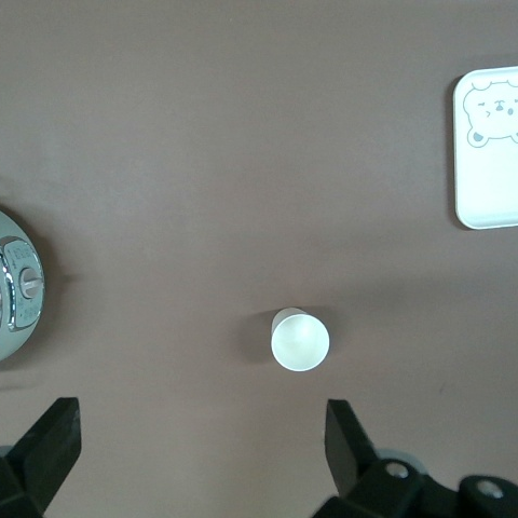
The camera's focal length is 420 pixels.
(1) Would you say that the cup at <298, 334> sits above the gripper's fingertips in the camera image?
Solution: yes
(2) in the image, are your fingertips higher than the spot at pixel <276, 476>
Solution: yes
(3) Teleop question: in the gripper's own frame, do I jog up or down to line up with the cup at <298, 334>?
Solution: down
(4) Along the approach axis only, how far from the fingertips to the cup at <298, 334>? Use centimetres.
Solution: 38.4 cm
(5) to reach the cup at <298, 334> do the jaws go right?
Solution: yes
